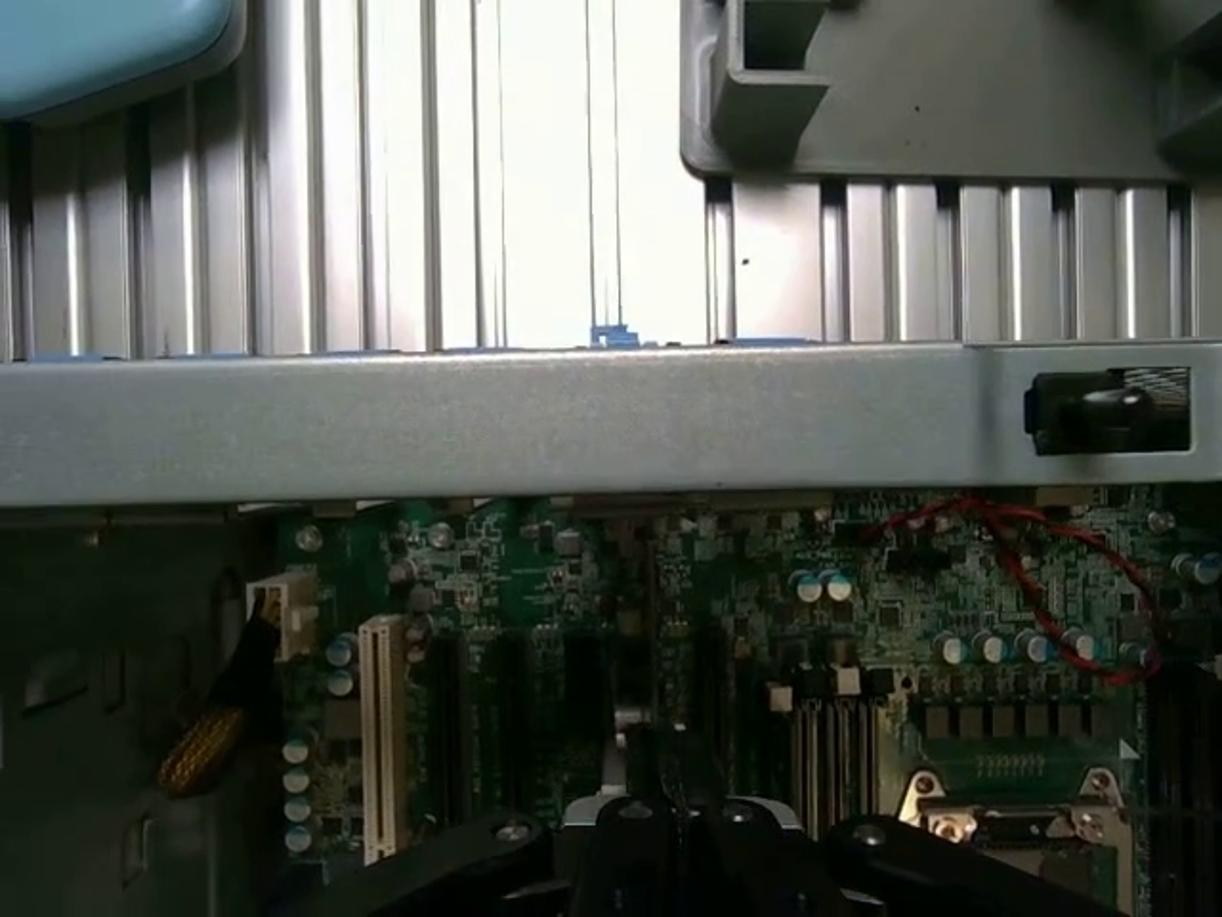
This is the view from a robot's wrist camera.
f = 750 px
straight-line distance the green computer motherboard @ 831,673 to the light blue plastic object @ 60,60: 28.7 cm
